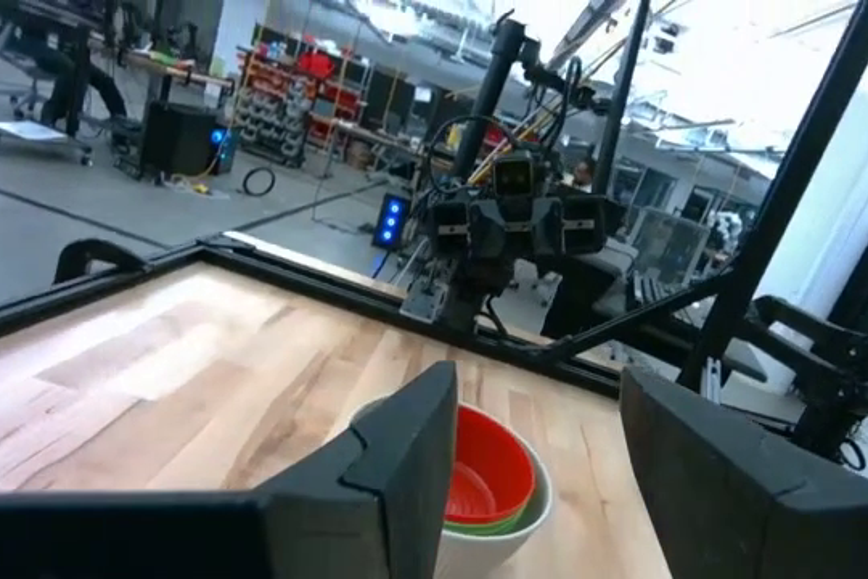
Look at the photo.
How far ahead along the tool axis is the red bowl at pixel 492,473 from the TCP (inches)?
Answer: 8.6 inches
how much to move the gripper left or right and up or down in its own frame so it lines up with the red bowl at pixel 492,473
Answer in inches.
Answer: left by 0.4 inches / down by 7.8 inches
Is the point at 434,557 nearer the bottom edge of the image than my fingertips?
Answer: yes
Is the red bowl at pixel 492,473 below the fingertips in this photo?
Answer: yes
